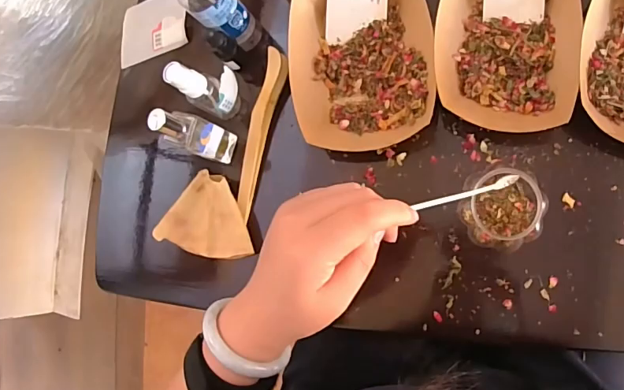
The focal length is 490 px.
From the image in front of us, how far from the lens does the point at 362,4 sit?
41.3cm

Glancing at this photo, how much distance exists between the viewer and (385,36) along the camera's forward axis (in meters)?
0.410

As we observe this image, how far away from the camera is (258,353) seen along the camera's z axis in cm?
29.3

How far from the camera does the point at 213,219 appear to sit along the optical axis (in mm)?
436

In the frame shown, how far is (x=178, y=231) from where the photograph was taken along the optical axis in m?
0.449

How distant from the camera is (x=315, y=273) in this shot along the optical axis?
0.253 m

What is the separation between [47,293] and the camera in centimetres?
130.8

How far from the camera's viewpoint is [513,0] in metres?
0.378

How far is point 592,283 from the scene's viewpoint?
0.349m
